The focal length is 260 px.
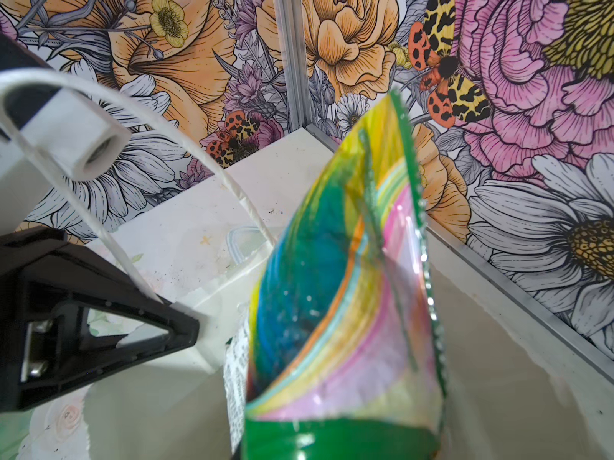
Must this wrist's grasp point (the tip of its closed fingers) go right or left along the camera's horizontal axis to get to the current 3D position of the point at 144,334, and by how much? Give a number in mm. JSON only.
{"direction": "left", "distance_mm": 94}

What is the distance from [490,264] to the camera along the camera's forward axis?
43.5 centimetres

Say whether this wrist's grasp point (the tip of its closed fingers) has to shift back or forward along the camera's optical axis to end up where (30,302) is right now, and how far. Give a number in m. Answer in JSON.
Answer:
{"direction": "forward", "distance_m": 0.018}

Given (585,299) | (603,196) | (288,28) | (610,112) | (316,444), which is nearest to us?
(316,444)

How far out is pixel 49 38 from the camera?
392 millimetres

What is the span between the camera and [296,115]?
0.699 m

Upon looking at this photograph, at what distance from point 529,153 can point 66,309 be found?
0.443 meters

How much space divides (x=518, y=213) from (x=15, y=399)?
49.5cm

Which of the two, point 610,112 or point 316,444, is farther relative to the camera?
point 610,112

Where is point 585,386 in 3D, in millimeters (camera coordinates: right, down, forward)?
(353, 185, 311)

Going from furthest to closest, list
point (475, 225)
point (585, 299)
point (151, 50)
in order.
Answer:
point (151, 50) → point (475, 225) → point (585, 299)

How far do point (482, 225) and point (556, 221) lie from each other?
0.325ft

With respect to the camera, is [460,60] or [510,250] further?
[510,250]

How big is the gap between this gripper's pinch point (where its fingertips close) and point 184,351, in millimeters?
98

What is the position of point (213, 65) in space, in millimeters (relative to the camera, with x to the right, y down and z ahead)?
(-186, -304, 532)

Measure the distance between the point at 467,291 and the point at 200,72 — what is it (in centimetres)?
61.0

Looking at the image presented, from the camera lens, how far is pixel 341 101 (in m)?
0.569

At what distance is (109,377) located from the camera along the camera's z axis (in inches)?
5.24

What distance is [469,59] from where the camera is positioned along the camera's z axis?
1.056 ft

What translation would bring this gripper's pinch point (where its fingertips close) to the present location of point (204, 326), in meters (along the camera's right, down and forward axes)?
(-0.063, 0.000, 0.065)

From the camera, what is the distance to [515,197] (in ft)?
1.140

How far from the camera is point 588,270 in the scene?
1.024 feet

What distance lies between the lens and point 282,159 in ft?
2.013

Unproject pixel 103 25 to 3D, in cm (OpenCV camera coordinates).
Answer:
(-31.0, -29.1, 41.5)

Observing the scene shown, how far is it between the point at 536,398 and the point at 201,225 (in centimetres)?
58.3

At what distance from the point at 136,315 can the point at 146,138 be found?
1.692ft
